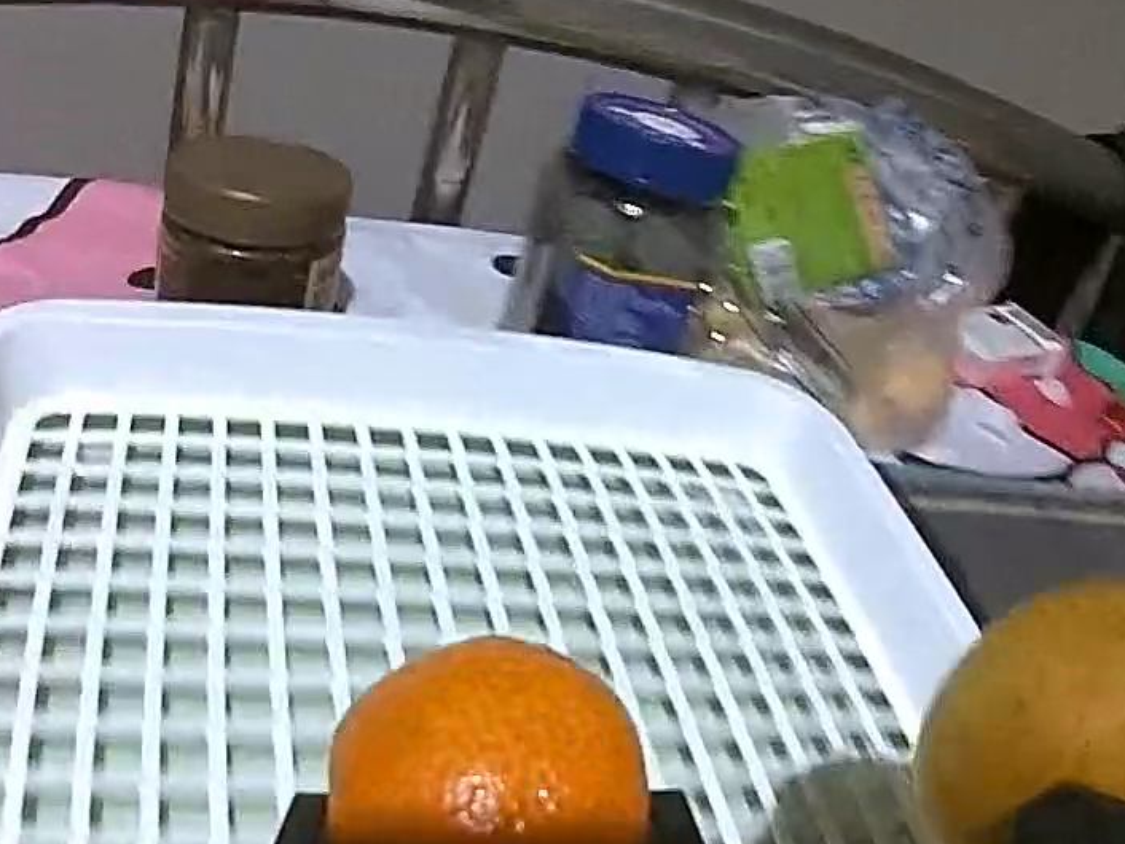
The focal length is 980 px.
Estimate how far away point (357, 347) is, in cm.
31.9
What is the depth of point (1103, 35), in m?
1.512
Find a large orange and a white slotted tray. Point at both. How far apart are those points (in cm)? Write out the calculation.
Large orange: at (485, 768), depth ≈ 10.1 cm
White slotted tray: at (158, 539), depth ≈ 26.3 cm
Offset in the image plane ≈ 9.6 cm
Depth offset = 26.3 - 10.1 = 16.2 cm
Straight-line distance = sqrt(offset in the image plane^2 + depth offset^2) = sqrt(9.6^2 + 16.2^2) = 18.8 cm
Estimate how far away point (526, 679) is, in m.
0.111
